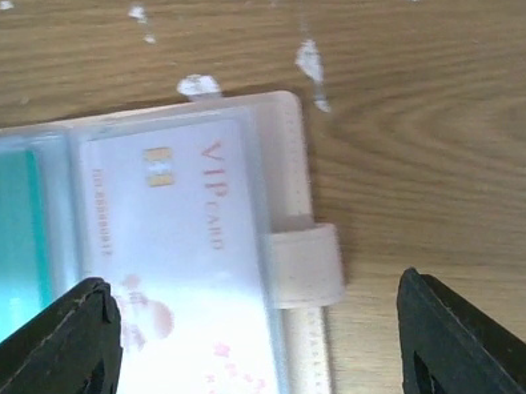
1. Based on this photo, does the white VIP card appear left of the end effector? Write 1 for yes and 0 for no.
1
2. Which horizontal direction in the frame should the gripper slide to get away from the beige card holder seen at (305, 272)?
left
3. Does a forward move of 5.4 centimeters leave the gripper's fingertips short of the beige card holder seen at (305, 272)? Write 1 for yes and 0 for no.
0
